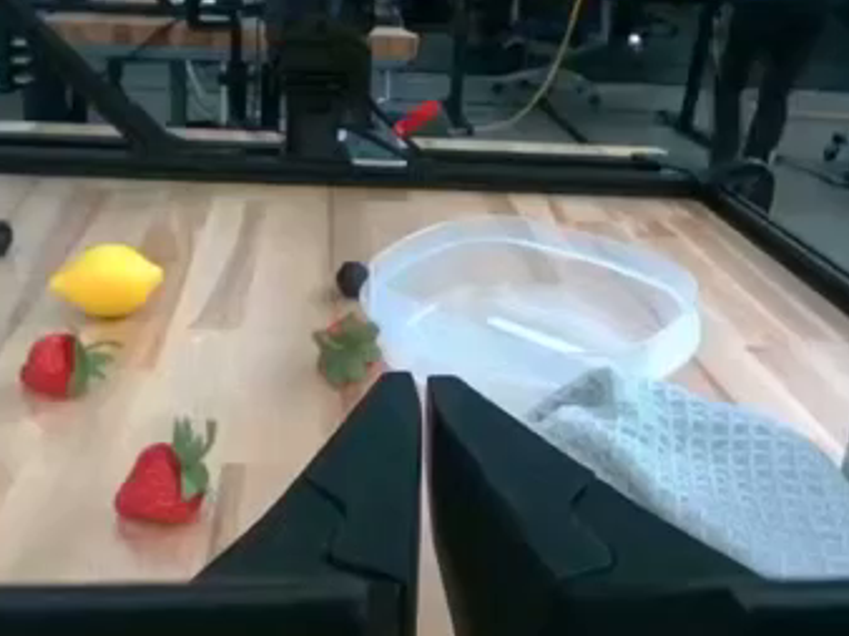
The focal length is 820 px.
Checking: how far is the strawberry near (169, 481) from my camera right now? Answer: about 323 mm
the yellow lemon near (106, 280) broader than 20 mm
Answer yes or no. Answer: yes
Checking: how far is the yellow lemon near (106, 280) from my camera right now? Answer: about 472 mm
